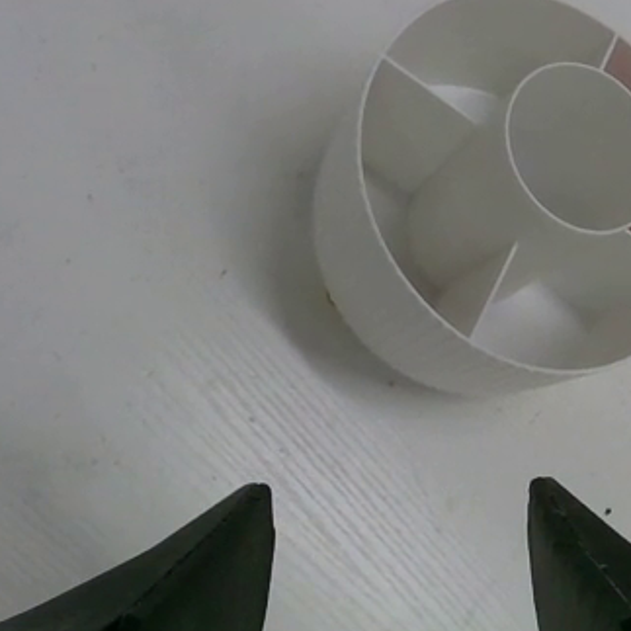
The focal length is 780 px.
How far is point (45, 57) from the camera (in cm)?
31.3
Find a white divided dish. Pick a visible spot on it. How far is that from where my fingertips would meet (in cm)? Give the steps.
Where the fingertips would meet: pixel (401, 500), depth ≈ 14.9 cm
White divided dish: pixel (512, 188), depth ≈ 25.3 cm
Ahead = object depth − fingertip depth = 25.3 − 14.9 = 10.4 cm
Right of the fingertips ≈ 3.3 cm
Down from the fingertips ≈ -8.9 cm
Total distance = √(ahead² + right² + down²) = √(10.4² + 3.3² + (-8.9)²) = 14.1 cm
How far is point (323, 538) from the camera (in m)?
0.330
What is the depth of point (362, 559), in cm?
33.5
